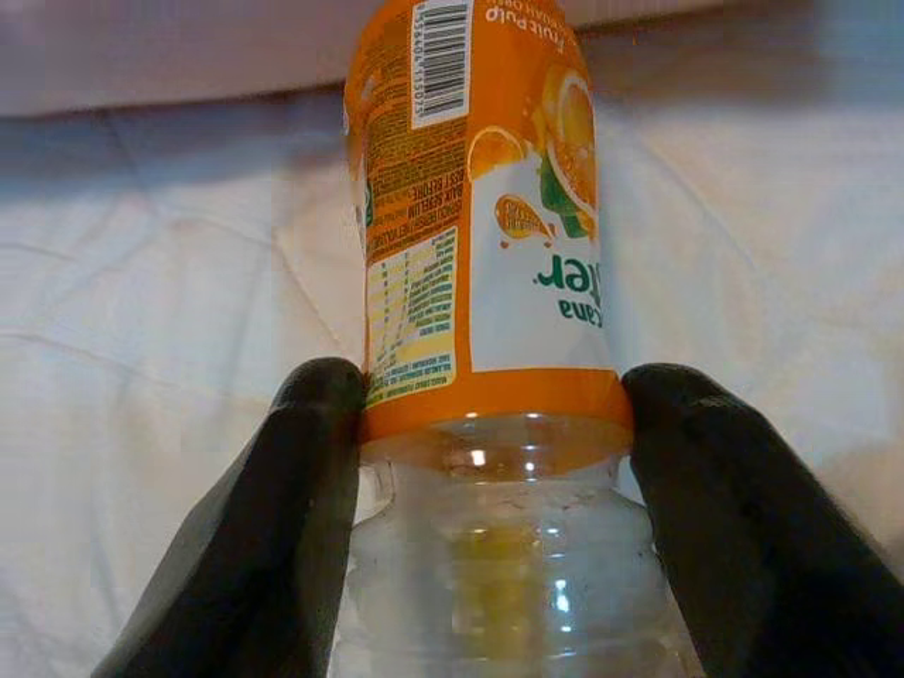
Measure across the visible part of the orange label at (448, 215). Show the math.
Actual size ~ 4.5 cm
Endpoints: (359, 221), (596, 207)
Size in pixels = sqrt((596 - 359)**2 + (221 - 207)**2) = 237 px
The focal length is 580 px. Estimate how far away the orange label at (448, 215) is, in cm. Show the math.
Depth = focal length * actual size / size in pixels = 580 * 4.5 / 237 = 11.0 cm
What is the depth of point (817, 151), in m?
0.152
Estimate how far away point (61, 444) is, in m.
0.144
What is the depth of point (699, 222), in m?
0.146
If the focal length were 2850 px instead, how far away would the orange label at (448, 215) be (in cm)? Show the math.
Depth = focal length * actual size / size in pixels = 2850 * 4.5 / 237 = 54.1 cm
